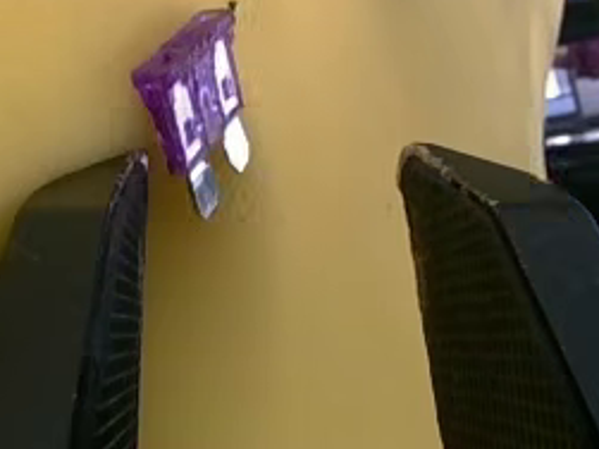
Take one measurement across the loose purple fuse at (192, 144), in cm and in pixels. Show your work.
Real size ≈ 2.2 cm
Edges: (182, 27), (199, 210)
Size in the image = √((199 - 182)² + (210 - 27)²) = 184 px
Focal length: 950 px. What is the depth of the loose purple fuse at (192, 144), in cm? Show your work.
Depth = focal length × real size / size in the image = 950 × 2.2 / 184 = 11.4 cm
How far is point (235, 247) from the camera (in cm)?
11.2
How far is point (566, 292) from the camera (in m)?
0.066
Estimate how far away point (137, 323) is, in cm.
8.1
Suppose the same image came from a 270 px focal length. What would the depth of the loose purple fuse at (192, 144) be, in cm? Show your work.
Depth = focal length × real size / size in the image = 270 × 2.2 / 184 = 3.2 cm
